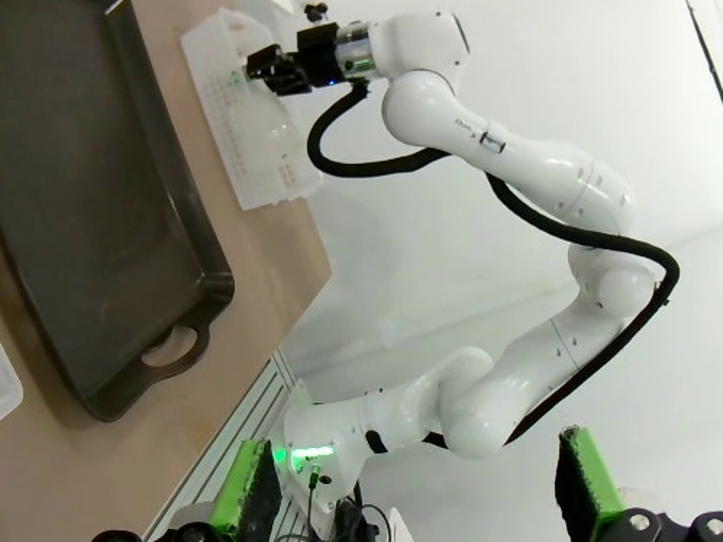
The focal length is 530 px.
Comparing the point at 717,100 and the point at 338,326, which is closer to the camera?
the point at 717,100

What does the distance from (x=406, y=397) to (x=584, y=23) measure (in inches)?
49.50

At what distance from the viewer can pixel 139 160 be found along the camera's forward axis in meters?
0.508

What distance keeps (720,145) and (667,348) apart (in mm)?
742

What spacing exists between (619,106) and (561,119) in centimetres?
19.7

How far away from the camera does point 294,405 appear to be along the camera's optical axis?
101.6 cm

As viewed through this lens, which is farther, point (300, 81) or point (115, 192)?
point (300, 81)

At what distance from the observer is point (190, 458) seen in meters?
0.446

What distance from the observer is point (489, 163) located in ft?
2.091

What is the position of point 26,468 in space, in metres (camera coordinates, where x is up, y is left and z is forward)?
(-0.125, 0.219, 0.277)

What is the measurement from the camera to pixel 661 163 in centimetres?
148.4

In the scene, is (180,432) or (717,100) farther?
(717,100)

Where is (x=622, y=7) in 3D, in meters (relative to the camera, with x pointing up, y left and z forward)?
(0.832, -0.798, 1.362)

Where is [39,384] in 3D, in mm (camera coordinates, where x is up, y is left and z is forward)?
(-76, 225, 314)

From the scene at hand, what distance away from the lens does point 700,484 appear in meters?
1.794

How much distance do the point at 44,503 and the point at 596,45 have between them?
5.577 feet

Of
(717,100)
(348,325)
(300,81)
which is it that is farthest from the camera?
(348,325)

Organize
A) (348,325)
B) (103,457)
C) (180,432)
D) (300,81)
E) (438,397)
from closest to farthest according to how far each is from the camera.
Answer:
(103,457), (180,432), (300,81), (438,397), (348,325)

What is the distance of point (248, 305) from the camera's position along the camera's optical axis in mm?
659

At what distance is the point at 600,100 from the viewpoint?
1469 mm

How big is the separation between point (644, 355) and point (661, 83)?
0.944 metres

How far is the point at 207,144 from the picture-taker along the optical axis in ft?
2.207

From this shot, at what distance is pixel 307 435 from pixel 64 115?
697 mm
